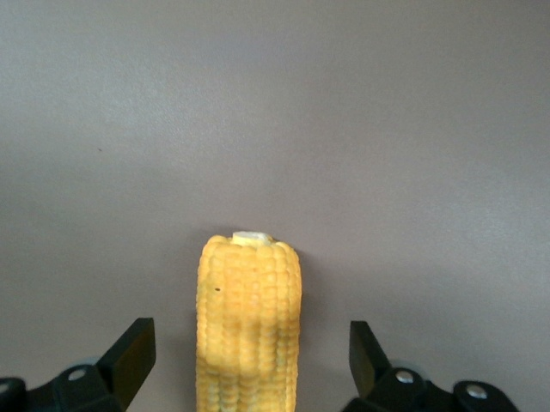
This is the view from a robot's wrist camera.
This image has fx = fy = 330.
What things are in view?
Corn and two black gripper fingers

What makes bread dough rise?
Yeast

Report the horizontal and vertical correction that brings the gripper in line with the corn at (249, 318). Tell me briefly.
0.1 centimeters to the left and 1.5 centimeters up, roughly.

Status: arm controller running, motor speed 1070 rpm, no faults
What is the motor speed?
1070 rpm

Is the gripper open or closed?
Open

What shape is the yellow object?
Roughly cylindrical

